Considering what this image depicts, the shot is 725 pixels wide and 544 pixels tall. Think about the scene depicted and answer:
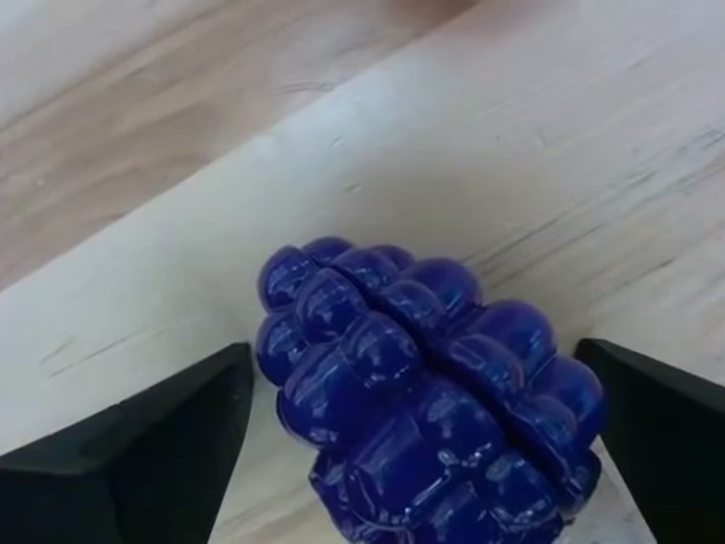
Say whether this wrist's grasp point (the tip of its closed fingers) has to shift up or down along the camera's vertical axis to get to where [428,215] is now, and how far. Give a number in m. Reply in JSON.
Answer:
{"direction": "up", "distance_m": 0.032}

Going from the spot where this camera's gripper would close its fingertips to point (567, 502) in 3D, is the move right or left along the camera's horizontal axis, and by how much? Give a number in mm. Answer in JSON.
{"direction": "right", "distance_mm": 18}

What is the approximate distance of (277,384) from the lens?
8.3 cm

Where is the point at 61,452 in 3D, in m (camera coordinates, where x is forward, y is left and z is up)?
(0.061, 0.038, -0.023)

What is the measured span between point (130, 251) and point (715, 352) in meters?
0.129

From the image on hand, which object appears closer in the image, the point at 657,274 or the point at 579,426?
the point at 579,426

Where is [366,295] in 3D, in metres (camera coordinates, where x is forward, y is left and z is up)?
(0.079, -0.001, -0.004)

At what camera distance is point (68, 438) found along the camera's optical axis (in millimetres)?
65

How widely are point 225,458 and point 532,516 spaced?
0.177 feet

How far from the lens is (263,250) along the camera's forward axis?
0.343 feet

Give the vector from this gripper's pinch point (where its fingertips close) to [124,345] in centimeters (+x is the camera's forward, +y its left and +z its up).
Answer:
(0.0, 6.5, 0.4)

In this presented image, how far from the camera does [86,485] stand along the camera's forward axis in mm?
55

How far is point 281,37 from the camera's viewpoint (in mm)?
97

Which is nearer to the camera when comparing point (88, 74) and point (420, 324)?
point (420, 324)

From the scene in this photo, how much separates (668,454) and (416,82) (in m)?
0.081

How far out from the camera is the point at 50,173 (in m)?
0.103

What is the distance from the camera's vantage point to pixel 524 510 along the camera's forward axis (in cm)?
6.7

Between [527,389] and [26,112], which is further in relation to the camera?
[26,112]

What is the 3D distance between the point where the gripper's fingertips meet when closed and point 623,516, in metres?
0.061

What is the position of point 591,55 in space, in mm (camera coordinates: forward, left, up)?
(95, -45, 43)

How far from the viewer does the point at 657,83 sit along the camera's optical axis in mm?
96

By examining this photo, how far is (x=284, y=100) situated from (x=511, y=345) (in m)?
0.065

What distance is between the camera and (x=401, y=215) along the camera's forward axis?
0.102 m

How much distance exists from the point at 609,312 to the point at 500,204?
1.32 inches
